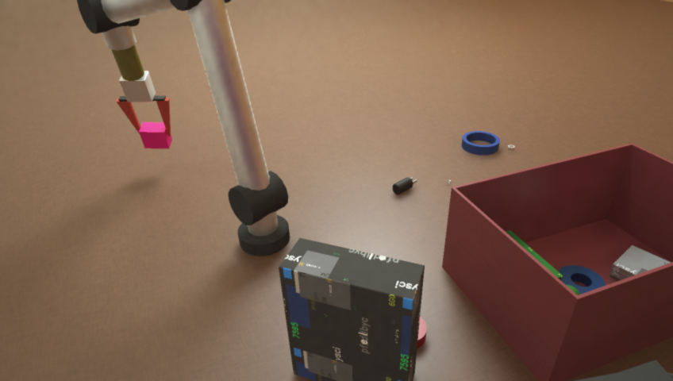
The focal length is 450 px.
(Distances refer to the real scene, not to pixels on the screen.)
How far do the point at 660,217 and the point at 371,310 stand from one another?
61.4 centimetres

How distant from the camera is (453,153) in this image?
116.7 cm

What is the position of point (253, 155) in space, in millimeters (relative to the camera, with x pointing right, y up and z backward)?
(-144, 61, -775)

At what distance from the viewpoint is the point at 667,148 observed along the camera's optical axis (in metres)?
1.150

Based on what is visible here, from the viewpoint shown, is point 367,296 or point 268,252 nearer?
point 367,296

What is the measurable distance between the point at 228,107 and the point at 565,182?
60.3 cm

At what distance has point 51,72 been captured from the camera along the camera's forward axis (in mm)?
1907

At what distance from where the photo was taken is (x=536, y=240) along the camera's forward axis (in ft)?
2.809

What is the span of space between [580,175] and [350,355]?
54.1 centimetres

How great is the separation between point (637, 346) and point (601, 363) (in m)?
0.064

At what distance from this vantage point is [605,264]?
0.793 m

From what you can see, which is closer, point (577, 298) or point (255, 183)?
point (577, 298)

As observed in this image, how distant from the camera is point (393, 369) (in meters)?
0.545

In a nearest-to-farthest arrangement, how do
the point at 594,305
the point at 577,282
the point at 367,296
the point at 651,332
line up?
the point at 367,296 < the point at 594,305 < the point at 651,332 < the point at 577,282

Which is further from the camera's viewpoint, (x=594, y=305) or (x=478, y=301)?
(x=478, y=301)

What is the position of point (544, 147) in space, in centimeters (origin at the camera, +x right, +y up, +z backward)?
(54.6, 11.4, -117.8)

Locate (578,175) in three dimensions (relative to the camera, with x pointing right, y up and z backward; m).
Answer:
(0.435, 0.026, -0.805)

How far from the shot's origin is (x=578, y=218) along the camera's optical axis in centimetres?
87.1

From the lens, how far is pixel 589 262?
79.9 centimetres

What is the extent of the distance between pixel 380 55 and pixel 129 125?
1071 mm

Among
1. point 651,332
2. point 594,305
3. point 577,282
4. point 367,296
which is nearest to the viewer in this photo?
point 367,296

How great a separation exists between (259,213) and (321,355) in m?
0.299

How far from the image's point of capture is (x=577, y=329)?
1.785ft
